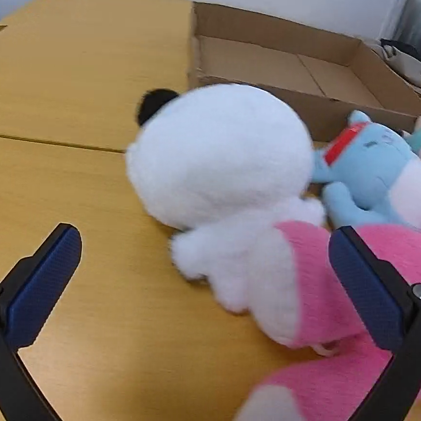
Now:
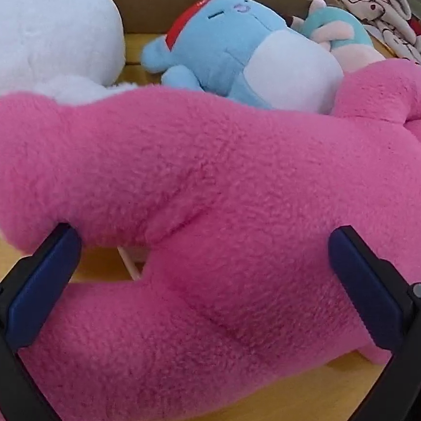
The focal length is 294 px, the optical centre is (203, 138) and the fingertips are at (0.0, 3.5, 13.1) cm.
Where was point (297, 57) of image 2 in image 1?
out of view
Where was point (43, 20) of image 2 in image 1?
[280, 151]
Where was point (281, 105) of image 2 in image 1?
[411, 221]
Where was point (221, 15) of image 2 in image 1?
[375, 145]
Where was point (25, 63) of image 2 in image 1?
[271, 188]
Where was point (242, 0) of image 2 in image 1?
[383, 130]
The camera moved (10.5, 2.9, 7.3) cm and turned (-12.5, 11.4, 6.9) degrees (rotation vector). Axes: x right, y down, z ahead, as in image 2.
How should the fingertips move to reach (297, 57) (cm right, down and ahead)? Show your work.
In image 1: out of view, so can't triangulate
Estimated depth ≈ 20.6 cm
Right of the camera ≈ 7.0 cm
Down from the camera ≈ -6.1 cm
From the fingertips = (right, down, depth) − fingertips = (7.0, -6.1, 20.6) − (0.0, 3.5, 13.1) = (7.0, -9.6, 7.5) cm
If I closed now, would that point be between the fingertips? no
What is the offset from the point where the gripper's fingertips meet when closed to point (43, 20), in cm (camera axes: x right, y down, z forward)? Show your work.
In image 1: (280, 151)
Lens distortion: too large to triangulate
Estimated depth ≈ 15.3 cm
Right of the camera ≈ -10.0 cm
Down from the camera ≈ -7.4 cm
From the fingertips = (right, down, depth) − fingertips = (-10.0, -7.4, 15.3) − (0.0, 3.5, 13.1) = (-10.0, -10.9, 2.2) cm
If I closed now, would that point be between the fingertips? no
